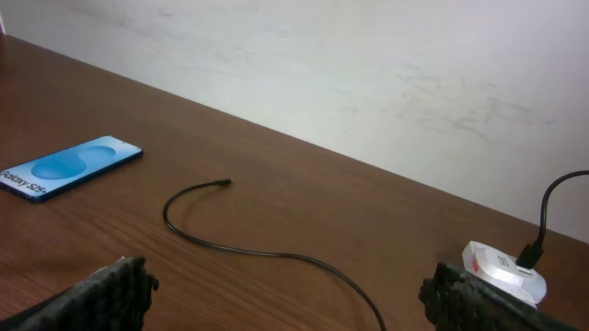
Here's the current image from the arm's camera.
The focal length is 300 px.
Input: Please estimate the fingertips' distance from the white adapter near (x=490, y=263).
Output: 13.0 inches.
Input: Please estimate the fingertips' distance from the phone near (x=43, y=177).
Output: 15.5 inches.
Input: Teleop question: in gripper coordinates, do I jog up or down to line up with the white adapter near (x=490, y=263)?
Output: Down.
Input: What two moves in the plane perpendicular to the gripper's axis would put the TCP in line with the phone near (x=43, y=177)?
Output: 11.8 inches to the left, 3.6 inches down.
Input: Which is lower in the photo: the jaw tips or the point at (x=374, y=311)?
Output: The point at (x=374, y=311).
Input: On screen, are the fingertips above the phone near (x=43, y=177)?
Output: No.
